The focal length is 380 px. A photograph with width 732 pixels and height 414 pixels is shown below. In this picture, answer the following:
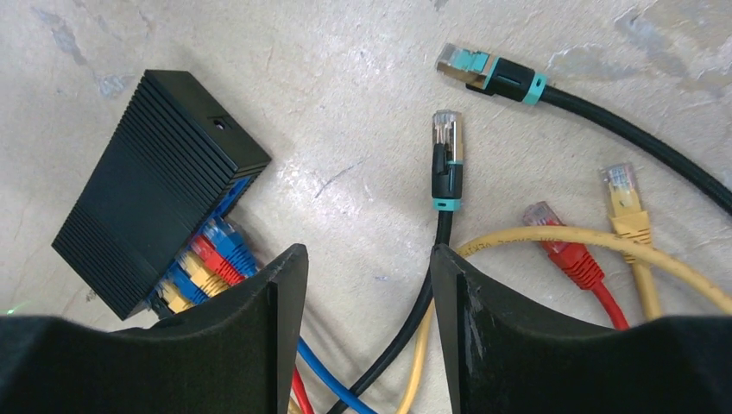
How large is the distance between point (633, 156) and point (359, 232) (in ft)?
0.421

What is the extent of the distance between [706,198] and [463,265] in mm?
116

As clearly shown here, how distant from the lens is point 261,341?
0.085 m

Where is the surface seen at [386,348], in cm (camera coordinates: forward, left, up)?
(21.6, -0.8, -7.9)

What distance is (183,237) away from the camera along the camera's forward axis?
0.646 ft

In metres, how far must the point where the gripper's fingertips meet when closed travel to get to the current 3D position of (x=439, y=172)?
0.059

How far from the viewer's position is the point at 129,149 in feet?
0.627

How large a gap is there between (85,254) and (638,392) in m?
0.271

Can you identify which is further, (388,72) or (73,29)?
(73,29)

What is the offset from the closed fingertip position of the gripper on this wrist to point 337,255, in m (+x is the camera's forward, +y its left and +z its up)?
(0.059, 0.018, 0.002)

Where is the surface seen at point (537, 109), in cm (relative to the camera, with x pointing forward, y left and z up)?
(16.0, -7.0, 4.4)

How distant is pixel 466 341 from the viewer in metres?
0.096

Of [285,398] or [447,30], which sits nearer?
[285,398]

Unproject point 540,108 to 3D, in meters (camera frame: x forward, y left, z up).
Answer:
(0.159, -0.072, 0.044)

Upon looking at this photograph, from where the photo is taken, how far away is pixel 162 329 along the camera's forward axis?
0.067 meters

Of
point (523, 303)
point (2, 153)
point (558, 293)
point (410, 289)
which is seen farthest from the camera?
point (2, 153)

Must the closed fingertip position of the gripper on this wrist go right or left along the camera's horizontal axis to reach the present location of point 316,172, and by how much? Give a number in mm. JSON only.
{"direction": "left", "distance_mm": 28}

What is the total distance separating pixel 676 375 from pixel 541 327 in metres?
0.035

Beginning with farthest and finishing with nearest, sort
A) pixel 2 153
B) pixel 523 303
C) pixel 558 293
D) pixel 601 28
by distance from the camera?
pixel 2 153 → pixel 558 293 → pixel 601 28 → pixel 523 303

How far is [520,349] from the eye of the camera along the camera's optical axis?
2.44 inches

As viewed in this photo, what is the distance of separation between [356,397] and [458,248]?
105 millimetres

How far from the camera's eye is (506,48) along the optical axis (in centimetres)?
15.6

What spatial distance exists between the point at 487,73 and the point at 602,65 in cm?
4.6

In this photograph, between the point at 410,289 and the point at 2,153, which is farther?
the point at 2,153

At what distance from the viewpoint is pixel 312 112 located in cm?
18.7

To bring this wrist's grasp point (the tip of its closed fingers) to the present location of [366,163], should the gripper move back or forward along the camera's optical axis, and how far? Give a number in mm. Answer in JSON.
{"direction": "forward", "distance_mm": 39}

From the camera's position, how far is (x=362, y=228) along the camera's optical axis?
198 millimetres
